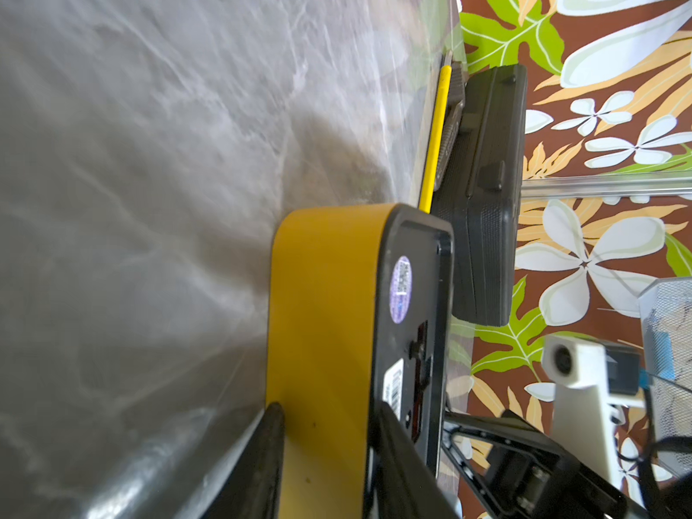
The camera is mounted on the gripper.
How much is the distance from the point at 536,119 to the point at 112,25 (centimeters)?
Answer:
61.1 centimeters
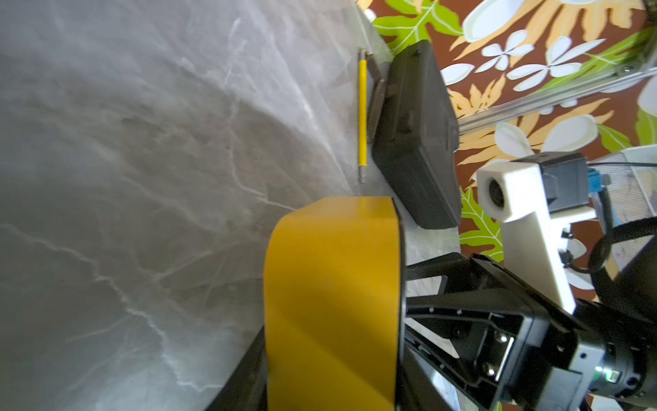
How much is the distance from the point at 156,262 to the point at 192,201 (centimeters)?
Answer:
3.4 centimeters
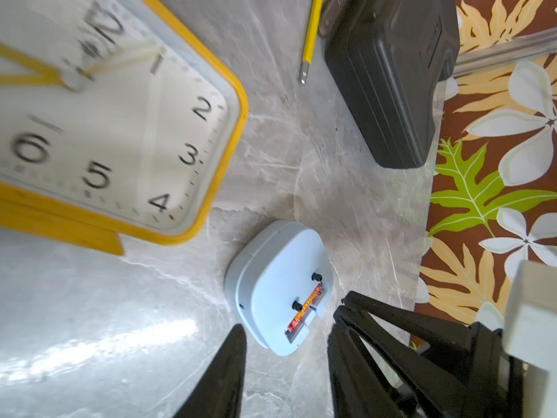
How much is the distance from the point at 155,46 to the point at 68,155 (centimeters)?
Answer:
6.4 centimeters
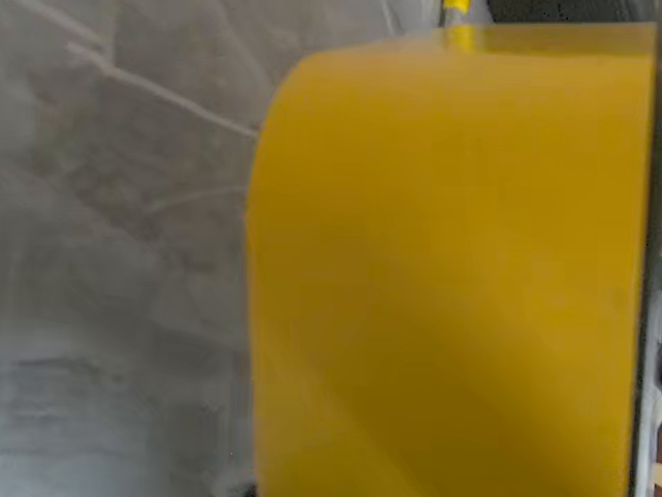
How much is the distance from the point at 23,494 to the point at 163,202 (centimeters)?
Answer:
5.3 centimeters
